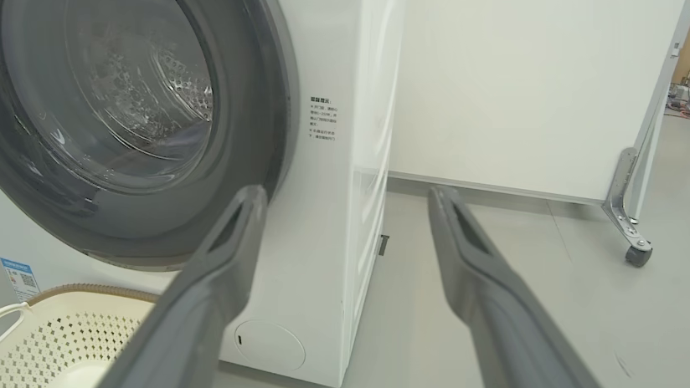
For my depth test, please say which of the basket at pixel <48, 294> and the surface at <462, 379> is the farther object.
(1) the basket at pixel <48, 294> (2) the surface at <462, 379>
(2)
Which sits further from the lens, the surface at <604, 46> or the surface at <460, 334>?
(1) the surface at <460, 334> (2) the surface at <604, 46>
(2)
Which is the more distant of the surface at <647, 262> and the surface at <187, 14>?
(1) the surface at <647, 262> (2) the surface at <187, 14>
(1)
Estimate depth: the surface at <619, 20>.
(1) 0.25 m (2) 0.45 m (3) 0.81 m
(3)
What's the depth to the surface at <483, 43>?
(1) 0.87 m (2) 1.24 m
(1)
